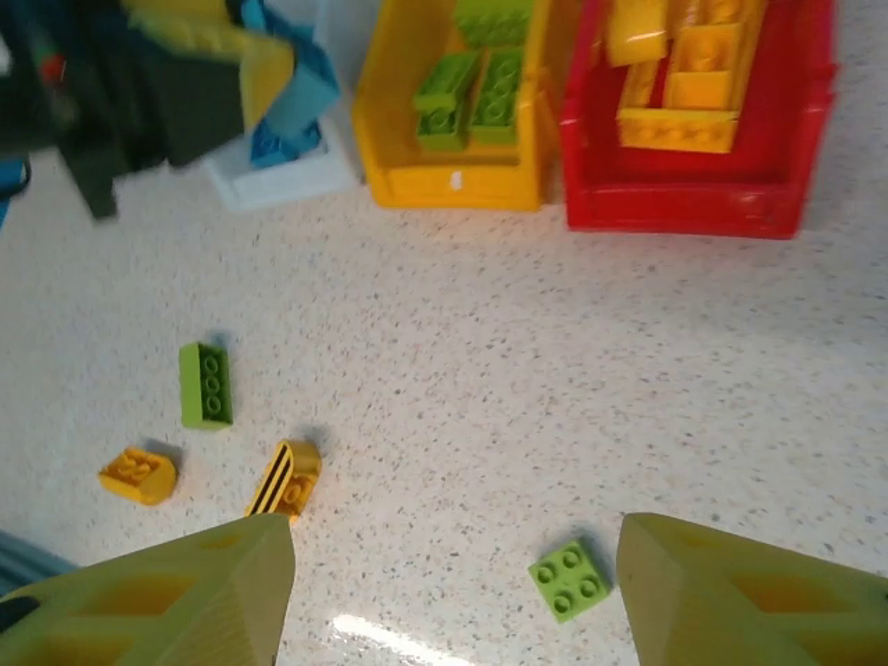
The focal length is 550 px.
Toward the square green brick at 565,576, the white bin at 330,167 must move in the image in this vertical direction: down.
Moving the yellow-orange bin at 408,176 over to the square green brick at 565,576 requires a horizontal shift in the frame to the right.
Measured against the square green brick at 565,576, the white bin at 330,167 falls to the left in the image.
